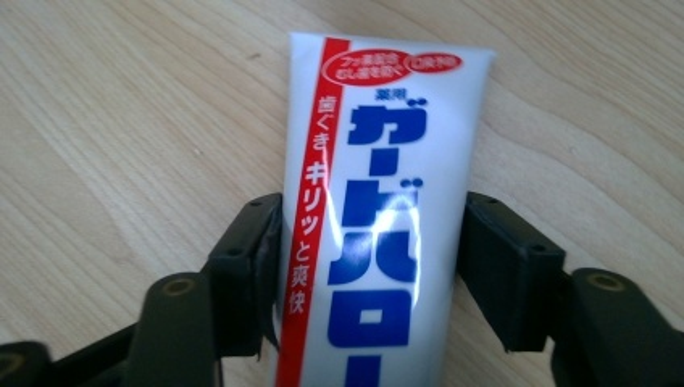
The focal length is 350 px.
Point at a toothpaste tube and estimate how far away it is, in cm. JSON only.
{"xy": [386, 94], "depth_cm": 8.4}
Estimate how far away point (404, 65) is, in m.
0.085
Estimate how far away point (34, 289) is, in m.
0.108
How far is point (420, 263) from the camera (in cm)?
7.9
